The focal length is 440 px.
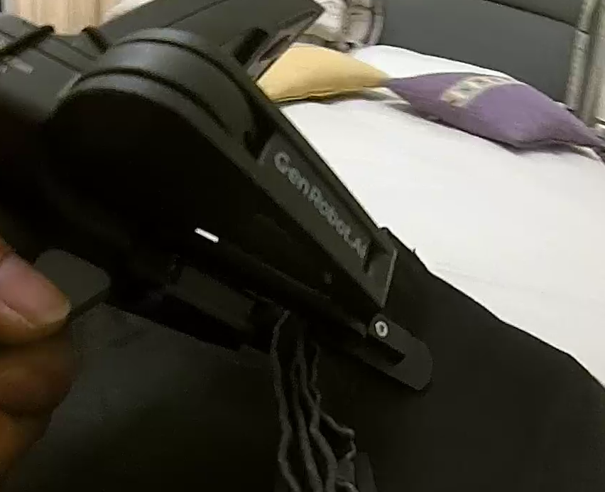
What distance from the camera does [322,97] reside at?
1014mm

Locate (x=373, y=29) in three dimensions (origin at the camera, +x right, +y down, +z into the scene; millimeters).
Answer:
(289, -960, 1742)

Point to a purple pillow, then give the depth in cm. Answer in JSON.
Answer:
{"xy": [498, 106], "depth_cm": 86.6}

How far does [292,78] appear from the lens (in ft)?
3.137

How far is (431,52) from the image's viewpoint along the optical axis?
1.853m

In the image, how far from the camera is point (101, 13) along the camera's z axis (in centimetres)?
225.9

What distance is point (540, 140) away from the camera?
2.827ft

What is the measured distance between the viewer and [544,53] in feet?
5.485

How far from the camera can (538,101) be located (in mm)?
900

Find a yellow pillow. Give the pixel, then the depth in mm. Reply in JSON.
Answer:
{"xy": [320, 74], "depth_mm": 997}

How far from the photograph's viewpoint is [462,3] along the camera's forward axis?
173.3cm

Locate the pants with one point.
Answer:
[498, 441]
